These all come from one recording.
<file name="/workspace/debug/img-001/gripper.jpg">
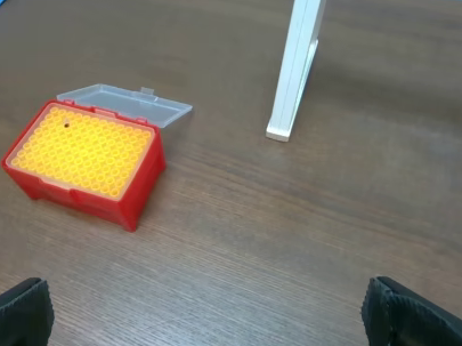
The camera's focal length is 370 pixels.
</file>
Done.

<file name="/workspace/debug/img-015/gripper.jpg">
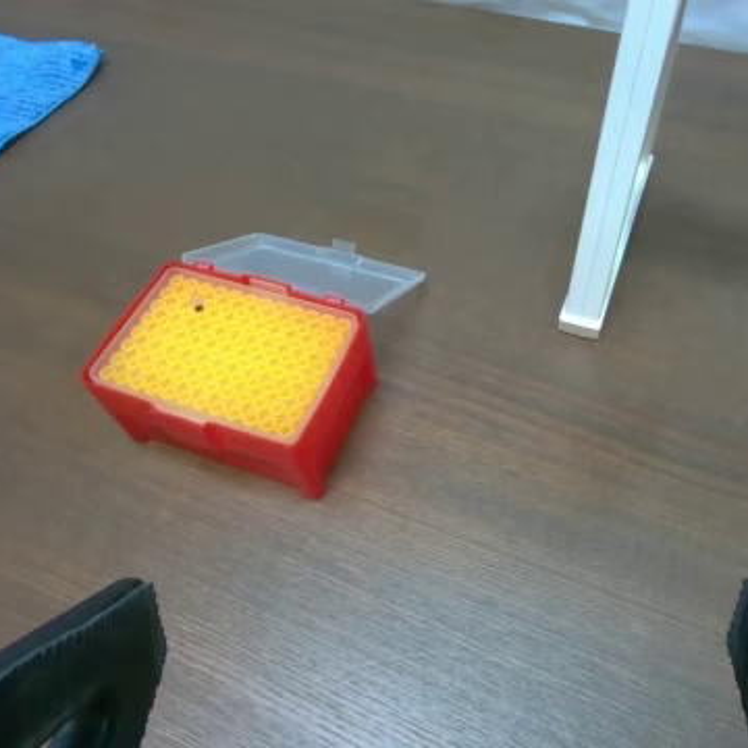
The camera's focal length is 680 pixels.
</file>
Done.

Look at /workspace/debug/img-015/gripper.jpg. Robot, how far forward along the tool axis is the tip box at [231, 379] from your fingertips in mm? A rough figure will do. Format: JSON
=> {"answer_mm": 216}
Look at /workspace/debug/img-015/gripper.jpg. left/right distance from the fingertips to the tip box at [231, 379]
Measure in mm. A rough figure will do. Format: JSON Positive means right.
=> {"right_mm": -107}
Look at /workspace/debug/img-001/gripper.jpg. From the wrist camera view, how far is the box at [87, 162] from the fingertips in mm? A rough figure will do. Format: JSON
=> {"answer_mm": 253}
